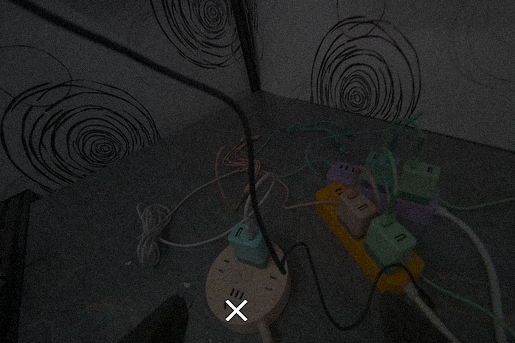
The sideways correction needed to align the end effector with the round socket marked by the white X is 47 mm left.
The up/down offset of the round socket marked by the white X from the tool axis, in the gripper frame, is 125 mm down.
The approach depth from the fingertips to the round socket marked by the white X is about 81 mm.
